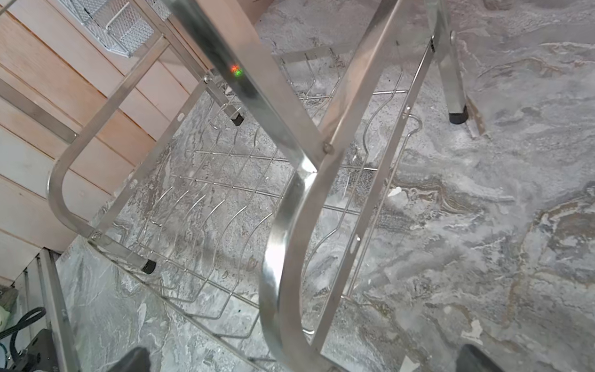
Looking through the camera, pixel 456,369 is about 0.095 metres away.
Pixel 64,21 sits 0.525 metres from the camera.
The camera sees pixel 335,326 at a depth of 0.246 metres.
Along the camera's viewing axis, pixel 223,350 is 0.287 metres out.
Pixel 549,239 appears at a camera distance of 0.204 metres.
